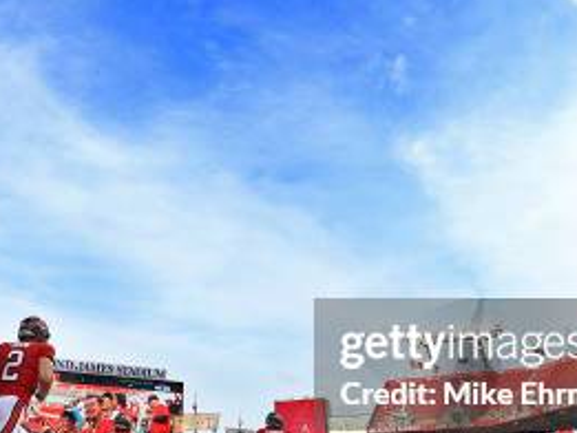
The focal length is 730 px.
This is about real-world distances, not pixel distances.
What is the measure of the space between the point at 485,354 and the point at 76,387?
43899 mm

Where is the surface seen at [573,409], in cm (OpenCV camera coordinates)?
(2119, 1472, 5804)

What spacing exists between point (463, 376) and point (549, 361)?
8794 millimetres

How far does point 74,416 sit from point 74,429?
0.84 meters

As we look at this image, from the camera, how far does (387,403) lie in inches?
2841

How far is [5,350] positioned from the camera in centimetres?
665

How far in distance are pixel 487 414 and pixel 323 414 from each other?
1389 centimetres

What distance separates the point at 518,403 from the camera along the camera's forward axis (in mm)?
64020

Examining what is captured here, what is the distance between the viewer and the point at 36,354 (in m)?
6.55

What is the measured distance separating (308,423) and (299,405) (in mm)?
1711

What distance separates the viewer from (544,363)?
67.4 m

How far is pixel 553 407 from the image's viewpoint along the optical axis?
59.5m

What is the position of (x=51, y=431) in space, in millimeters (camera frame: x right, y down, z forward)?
(-14732, 13423, 43304)

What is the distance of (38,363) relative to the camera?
256 inches

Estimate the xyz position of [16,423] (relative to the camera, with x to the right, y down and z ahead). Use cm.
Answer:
(-253, 192, 643)

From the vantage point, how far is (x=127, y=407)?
45705 mm

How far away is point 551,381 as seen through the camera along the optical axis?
209ft
